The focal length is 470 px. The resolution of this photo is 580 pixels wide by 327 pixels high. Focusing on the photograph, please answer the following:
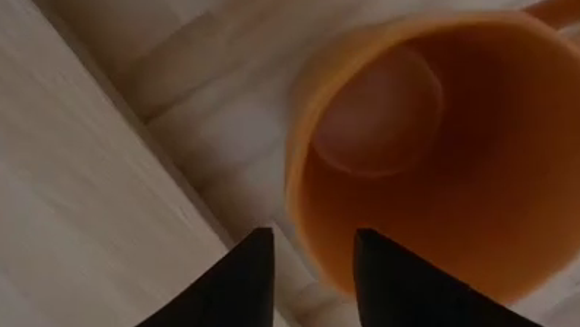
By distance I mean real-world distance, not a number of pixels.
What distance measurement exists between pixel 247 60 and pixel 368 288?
0.452ft

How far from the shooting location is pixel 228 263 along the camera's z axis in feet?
0.277

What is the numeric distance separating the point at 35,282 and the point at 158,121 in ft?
0.280

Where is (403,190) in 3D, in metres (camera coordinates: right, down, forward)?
(0.050, 0.012, 0.210)

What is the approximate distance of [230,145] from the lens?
21.7cm

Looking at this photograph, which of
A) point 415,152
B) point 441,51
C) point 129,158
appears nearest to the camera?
point 129,158

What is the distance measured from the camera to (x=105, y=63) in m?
0.200

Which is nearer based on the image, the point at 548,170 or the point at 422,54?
the point at 548,170

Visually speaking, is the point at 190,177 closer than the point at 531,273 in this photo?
No

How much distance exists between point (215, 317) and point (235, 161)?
0.518ft

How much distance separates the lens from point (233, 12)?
7.80 inches

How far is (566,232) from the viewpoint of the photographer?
0.461ft

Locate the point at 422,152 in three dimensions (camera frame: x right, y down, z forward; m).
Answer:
(0.062, -0.005, 0.223)

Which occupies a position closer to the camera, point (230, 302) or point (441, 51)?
point (230, 302)

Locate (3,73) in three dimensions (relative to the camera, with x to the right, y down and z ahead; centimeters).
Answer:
(-10.1, -3.2, 16.4)

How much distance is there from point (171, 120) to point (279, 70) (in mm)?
53

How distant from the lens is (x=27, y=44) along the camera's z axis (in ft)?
0.528

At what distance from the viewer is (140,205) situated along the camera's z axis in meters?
0.184

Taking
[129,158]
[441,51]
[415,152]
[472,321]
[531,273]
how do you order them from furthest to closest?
[415,152] > [441,51] > [129,158] > [531,273] > [472,321]

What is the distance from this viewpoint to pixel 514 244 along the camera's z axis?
0.152m

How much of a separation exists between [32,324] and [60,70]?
0.114m

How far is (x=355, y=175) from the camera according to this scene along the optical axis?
22.4 cm
